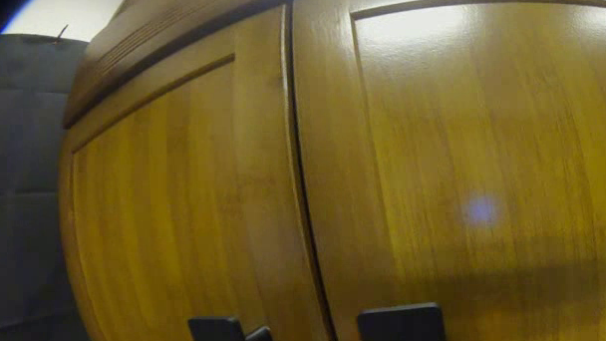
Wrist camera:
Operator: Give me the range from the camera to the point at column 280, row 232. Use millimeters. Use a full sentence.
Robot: Seen from the camera, the point at column 280, row 232 lies at a depth of 148 millimeters.
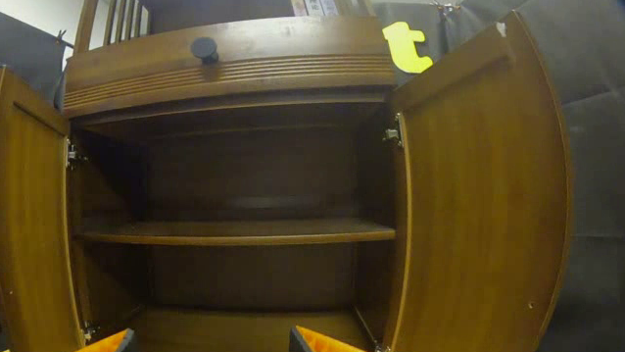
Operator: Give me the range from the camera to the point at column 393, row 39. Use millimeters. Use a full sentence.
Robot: Seen from the camera, the point at column 393, row 39 lies at a depth of 1263 millimeters.
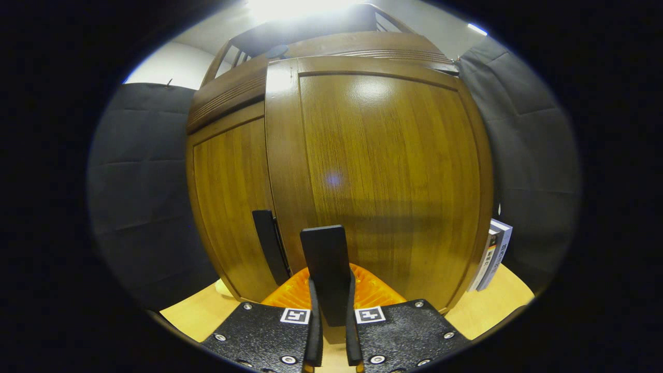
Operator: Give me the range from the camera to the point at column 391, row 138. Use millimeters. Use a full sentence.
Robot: Seen from the camera, the point at column 391, row 138 lies at a depth of 152 millimeters.
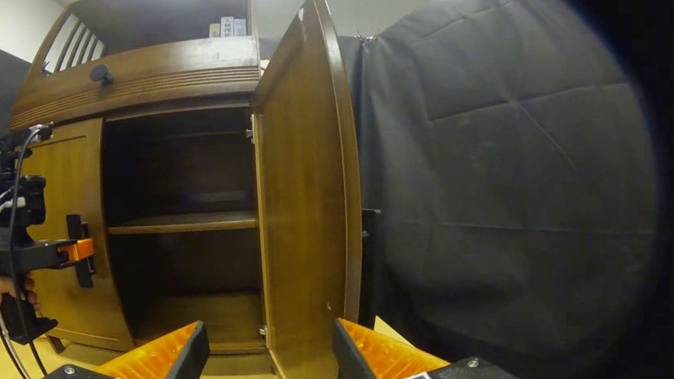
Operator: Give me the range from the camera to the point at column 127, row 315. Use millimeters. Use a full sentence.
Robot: Seen from the camera, the point at column 127, row 315 lies at a depth of 314 millimeters.
